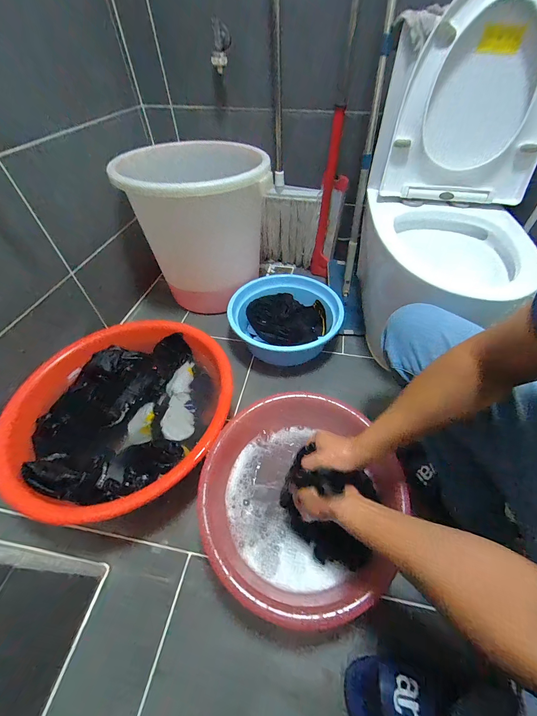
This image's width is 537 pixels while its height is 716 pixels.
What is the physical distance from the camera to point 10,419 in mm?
672

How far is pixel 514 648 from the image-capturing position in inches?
10.04

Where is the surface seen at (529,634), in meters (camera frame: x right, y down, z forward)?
(0.227, 0.237, 0.253)

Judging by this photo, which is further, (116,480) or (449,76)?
(449,76)

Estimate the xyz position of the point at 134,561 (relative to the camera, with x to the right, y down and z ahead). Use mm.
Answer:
(-276, 419, 640)

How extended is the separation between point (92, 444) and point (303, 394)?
49.4cm

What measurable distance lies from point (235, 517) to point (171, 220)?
1091mm

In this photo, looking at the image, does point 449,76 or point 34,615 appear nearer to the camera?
point 34,615

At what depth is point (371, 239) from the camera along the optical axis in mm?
891

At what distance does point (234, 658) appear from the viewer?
0.543 meters

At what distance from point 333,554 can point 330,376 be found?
1.580ft

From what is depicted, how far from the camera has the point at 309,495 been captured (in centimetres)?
47.7

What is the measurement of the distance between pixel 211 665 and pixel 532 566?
53.8 cm

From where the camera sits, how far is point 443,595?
311mm

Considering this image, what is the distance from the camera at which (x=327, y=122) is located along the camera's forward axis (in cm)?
95.8

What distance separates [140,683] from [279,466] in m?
0.418

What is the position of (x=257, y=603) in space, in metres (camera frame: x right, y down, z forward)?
(-0.014, 0.374, 0.468)

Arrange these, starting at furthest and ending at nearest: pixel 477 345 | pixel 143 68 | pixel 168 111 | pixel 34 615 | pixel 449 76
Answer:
pixel 168 111 → pixel 143 68 → pixel 449 76 → pixel 34 615 → pixel 477 345

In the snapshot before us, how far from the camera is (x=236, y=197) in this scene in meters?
1.129

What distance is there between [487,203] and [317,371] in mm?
723

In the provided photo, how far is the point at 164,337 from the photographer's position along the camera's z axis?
2.754 feet

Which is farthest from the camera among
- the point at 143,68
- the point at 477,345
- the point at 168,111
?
the point at 168,111
